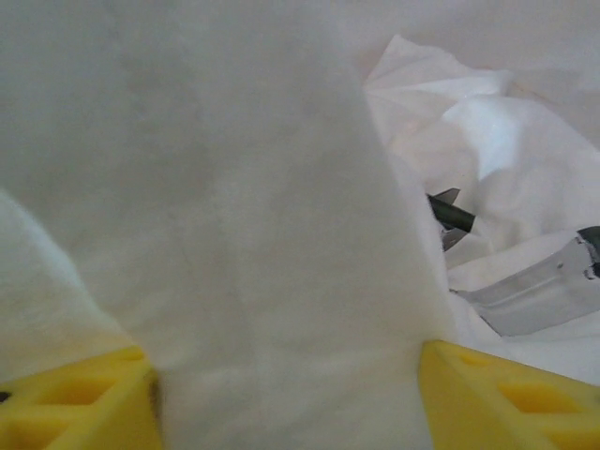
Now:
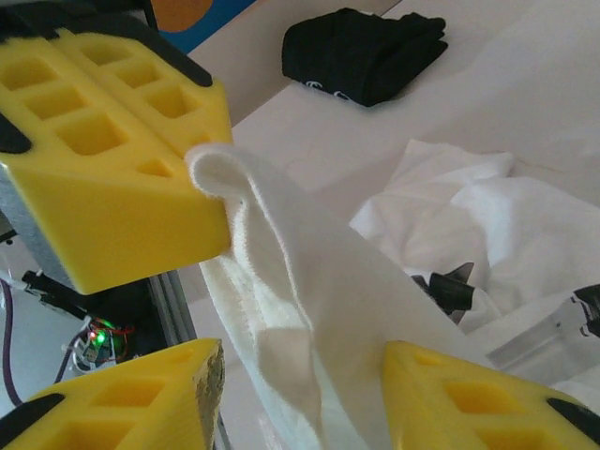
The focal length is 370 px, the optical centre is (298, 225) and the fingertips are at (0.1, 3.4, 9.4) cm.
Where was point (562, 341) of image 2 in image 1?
[563, 283]
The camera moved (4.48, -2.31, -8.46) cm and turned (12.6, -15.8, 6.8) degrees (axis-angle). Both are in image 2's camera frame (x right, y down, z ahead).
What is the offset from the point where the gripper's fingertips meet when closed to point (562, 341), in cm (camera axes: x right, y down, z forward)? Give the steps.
In image 1: (563, 283)
Lens distortion: small
With the camera's turn undone = (563, 283) rotated by (-12.6, 15.8, -6.8) degrees = (803, 352)
Shift in x = 803 - 562 = 241 px
Pixels from centre = 803 - 298 = 505 px
Depth = (focal length × move right - pixels from centre × move ahead) / shift = (370 × 4.48 - 505 × (-8.46)) / 241 = (1657.6 - (-4272.3)) / 241 = 5929.9 / 241 = 24.6 cm
Right of the camera ≈ 17.8 cm
Down from the camera ≈ 7.9 cm
From the fingertips = (right, down, depth) - fingertips = (17.8, 7.9, 24.6) - (0.1, 3.4, 9.4) = (17.7, 4.5, 15.2) cm
Between the fingers? no
